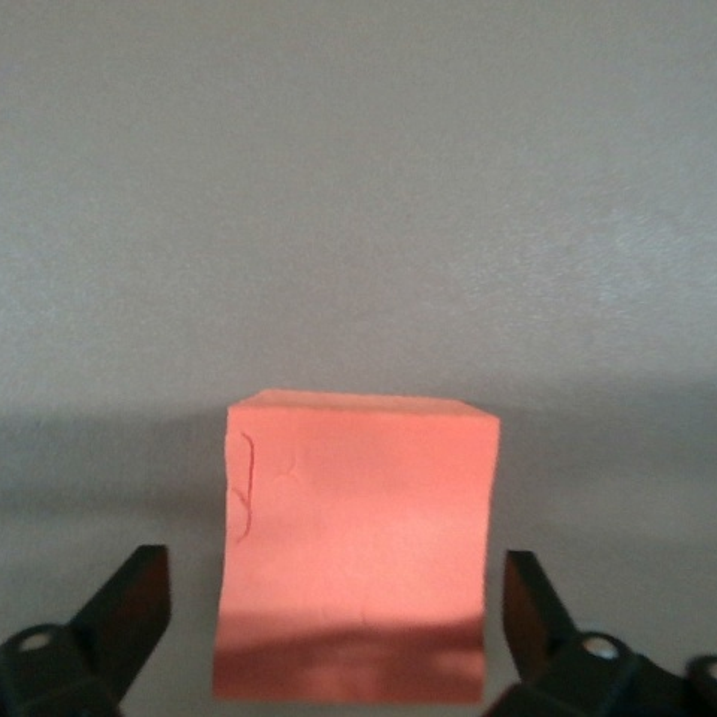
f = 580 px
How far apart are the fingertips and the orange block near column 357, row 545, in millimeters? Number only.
53
